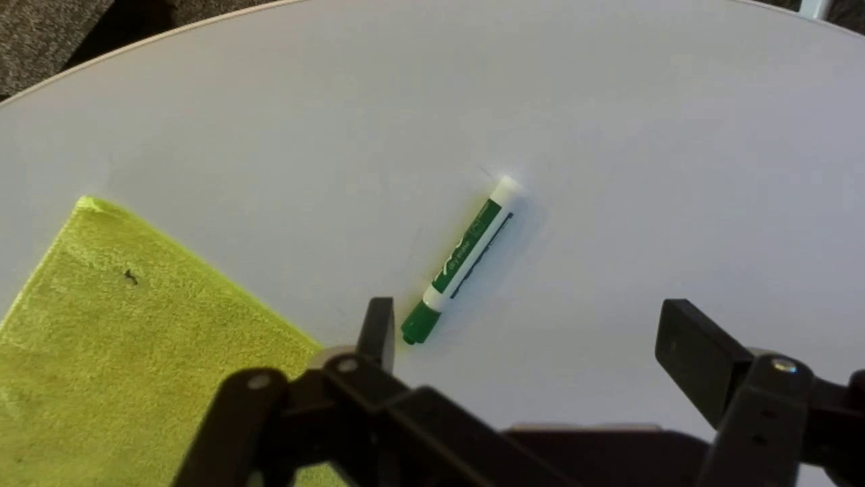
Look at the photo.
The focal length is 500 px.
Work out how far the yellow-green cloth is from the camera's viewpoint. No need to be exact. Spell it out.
Three hundred seven millimetres.
